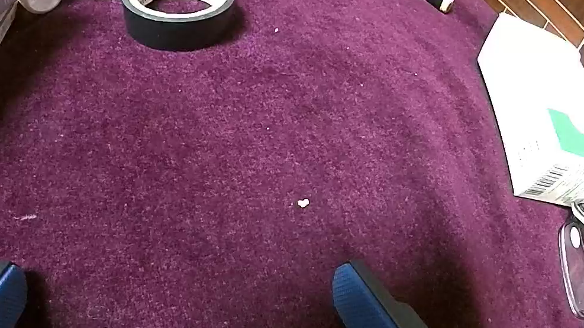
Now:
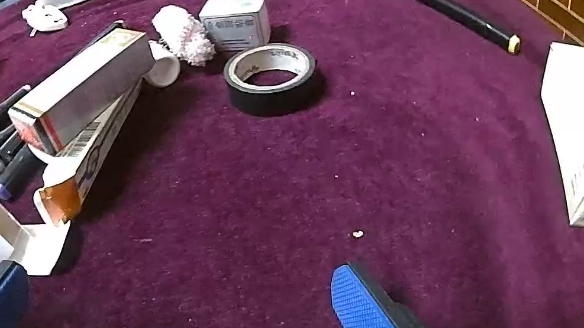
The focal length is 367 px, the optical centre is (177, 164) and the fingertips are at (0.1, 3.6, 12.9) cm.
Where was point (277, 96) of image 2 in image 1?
[186, 27]
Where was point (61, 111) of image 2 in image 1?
out of view
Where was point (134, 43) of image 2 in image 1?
out of view
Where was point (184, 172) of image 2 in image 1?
[71, 122]
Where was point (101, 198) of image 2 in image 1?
out of view
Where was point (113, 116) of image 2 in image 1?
out of view
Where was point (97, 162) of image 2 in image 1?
out of view
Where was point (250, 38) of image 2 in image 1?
out of view
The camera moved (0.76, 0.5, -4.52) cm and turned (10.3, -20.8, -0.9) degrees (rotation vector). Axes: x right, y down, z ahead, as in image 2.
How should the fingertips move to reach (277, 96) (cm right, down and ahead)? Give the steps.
Match in image 1: (186, 27)
Lens distortion: small
Corrected for the turn = (186, 27) rotated by (-10.3, 20.8, 0.9) degrees = (325, 92)
Parallax in x = 325 − 277 = 48 px
Pixels from centre = 325 − 177 = 148 px
Depth = (focal length × move right − pixels from centre × move ahead) ÷ parallax = (367 × 0.76 − 148 × (-4.52)) ÷ 48 = (278.92 − (-668.96)) ÷ 48 = 947.88 ÷ 48 = 19.7 cm
Right of the camera ≈ 5.6 cm
Down from the camera ≈ -3.8 cm
From the fingertips = (right, down, depth) − fingertips = (5.6, -3.8, 19.7) − (0.1, 3.6, 12.9) = (5.5, -7.4, 6.8) cm
Between the fingers? no
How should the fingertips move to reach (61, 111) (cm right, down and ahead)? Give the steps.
Match in image 1: out of view, so can't triangulate
Depth by eye ≈ 19.8 cm
Right of the camera ≈ -6.5 cm
Down from the camera ≈ -3.0 cm
From the fingertips = (right, down, depth) − fingertips = (-6.5, -3.0, 19.8) − (0.1, 3.6, 12.9) = (-6.6, -6.6, 6.9) cm
Between the fingers? no
